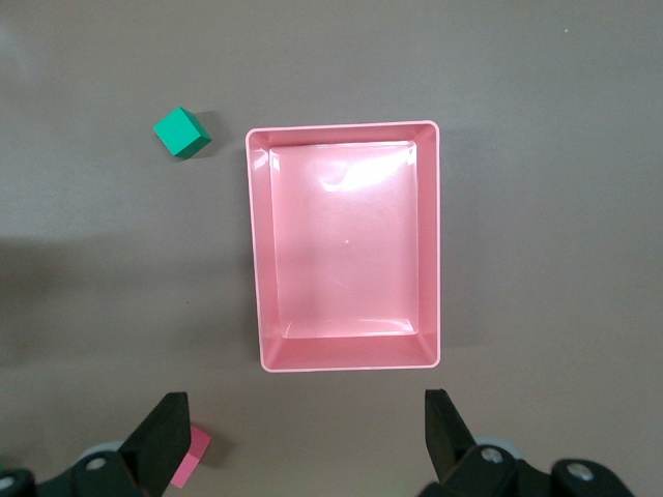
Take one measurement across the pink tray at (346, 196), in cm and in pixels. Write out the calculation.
True size: about 32.2 cm
Opposite edges: (342, 126), (350, 369)
Size in the image = sqrt((350 - 342)^2 + (369 - 126)^2) = 243 px
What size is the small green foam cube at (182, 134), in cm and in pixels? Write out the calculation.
True size: about 6.2 cm
Opposite edges: (168, 115), (196, 152)
Size in the image = sqrt((196 - 168)^2 + (152 - 115)^2) = 46 px
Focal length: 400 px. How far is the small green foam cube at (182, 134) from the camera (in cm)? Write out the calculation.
Depth = focal length * true size / size in the image = 400 * 6.2 / 46 = 53.9 cm
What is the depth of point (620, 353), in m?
0.62
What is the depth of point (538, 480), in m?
0.10
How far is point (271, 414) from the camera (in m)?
0.66
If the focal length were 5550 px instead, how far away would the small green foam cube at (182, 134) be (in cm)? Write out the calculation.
Depth = focal length * true size / size in the image = 5550 * 6.2 / 46 = 748.0 cm
